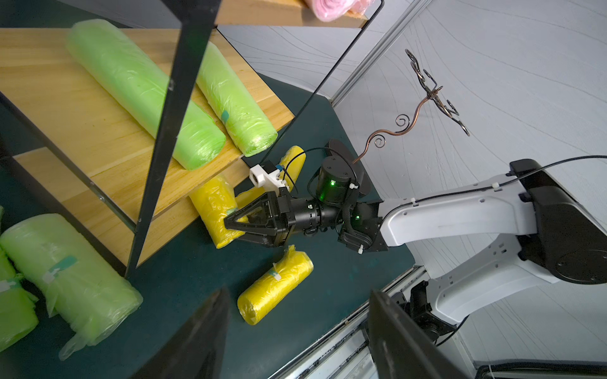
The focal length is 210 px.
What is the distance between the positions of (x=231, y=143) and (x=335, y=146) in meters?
0.532

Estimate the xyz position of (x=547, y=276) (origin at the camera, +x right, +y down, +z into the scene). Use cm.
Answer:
(31.4, 11.2, 26.9)

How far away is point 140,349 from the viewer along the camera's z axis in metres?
0.255

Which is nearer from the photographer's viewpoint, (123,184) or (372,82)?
(123,184)

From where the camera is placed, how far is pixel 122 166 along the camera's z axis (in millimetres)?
182

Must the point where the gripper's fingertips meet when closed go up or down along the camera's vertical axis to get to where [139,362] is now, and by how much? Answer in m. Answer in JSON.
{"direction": "down", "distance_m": 0.148}

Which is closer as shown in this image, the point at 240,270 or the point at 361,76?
the point at 240,270

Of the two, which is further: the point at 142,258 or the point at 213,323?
the point at 142,258

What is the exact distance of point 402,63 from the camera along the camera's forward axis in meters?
0.786

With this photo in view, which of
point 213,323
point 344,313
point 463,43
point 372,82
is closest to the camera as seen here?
point 213,323

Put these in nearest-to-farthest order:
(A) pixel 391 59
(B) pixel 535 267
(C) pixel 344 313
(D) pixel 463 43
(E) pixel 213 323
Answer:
1. (E) pixel 213 323
2. (B) pixel 535 267
3. (C) pixel 344 313
4. (D) pixel 463 43
5. (A) pixel 391 59

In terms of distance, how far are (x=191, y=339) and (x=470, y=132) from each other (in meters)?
0.804

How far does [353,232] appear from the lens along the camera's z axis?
351 mm

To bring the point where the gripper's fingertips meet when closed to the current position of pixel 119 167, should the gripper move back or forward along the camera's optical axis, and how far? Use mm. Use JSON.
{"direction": "forward", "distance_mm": 85}

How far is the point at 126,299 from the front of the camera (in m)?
0.235

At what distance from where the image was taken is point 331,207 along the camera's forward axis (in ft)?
1.186

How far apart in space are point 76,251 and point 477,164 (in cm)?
86.3

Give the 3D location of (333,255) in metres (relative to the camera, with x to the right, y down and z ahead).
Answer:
(0.080, 0.164, 0.511)

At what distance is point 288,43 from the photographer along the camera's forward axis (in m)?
0.700

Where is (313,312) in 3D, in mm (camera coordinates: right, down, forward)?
(26, 235, 410)

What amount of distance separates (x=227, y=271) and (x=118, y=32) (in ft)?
1.038

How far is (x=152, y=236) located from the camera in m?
0.308

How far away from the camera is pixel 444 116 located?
681 mm

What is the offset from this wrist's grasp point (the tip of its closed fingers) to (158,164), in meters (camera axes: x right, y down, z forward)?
(-0.077, -0.060, 0.020)

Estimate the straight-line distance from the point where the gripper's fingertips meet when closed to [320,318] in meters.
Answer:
0.375

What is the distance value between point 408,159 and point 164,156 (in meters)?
0.801

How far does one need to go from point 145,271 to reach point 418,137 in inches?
32.00
